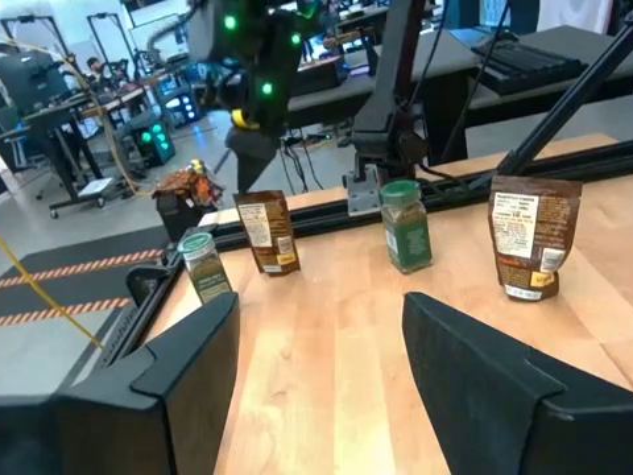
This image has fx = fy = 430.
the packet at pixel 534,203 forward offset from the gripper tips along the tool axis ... 11.7 in.
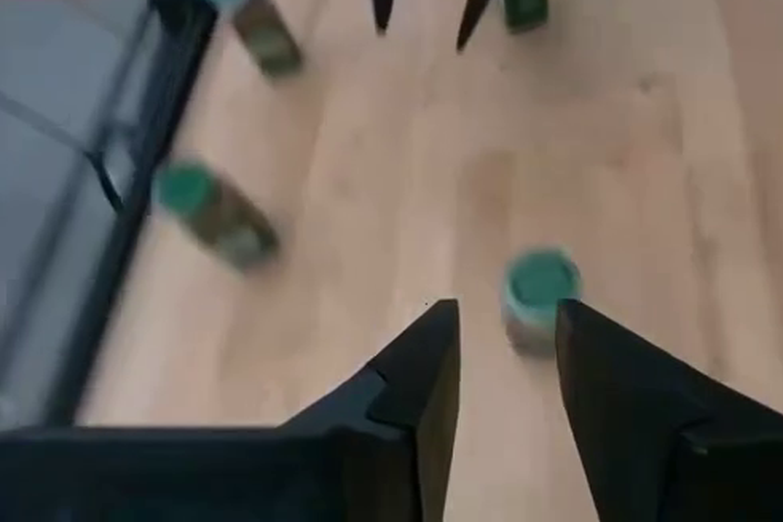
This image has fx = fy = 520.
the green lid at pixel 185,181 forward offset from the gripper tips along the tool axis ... 10.0 in.
